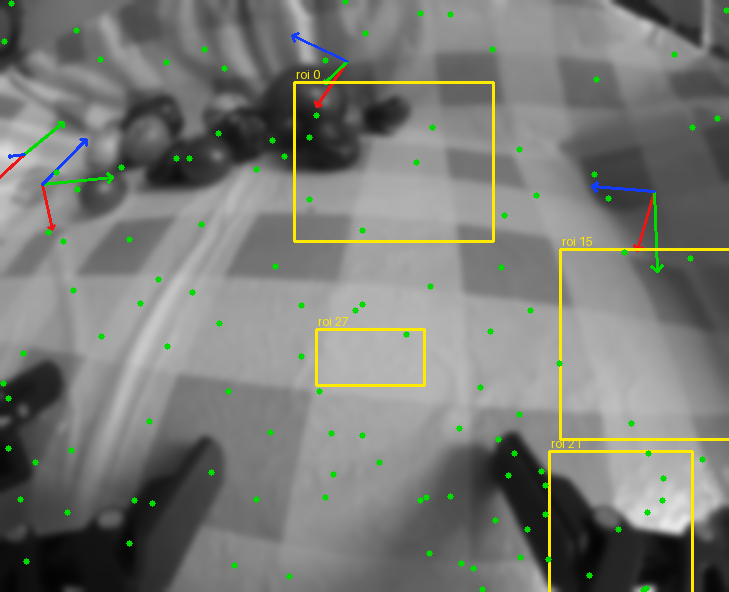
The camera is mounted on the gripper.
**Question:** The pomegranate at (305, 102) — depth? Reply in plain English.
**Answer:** I'd say 24.0 cm.

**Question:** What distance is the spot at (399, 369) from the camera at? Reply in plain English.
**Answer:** Depth: 13.7 cm.

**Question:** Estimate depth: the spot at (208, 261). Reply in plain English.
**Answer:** That's 18.3 cm.

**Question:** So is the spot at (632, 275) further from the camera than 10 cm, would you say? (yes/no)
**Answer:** yes

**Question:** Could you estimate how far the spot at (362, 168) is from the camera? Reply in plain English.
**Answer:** It's roughly 24.8 cm from the lens.

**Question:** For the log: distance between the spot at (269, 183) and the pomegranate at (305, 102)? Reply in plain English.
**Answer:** My estimate is 6.7 cm.

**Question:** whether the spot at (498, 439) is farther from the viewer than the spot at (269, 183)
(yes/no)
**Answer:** no

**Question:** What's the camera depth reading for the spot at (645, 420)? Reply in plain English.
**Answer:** 11.7 cm, roughly.

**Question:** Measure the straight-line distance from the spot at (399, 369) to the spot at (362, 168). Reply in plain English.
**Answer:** approx 16.1 cm

